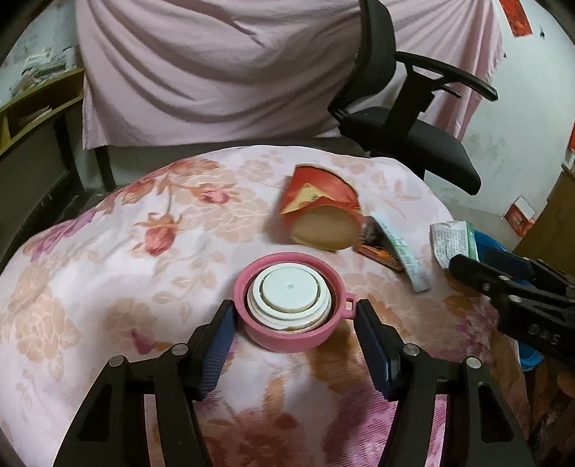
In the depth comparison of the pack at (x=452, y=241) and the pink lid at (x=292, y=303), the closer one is the pink lid.
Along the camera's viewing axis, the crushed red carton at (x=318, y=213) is 14.6 cm out.
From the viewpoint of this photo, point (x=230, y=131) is 86.6 cm away.
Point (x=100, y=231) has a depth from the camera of 14.7 cm.
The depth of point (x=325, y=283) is 11.6 cm.
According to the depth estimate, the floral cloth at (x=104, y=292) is 11.2 cm from the camera.
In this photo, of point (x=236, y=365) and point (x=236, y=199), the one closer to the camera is point (x=236, y=365).
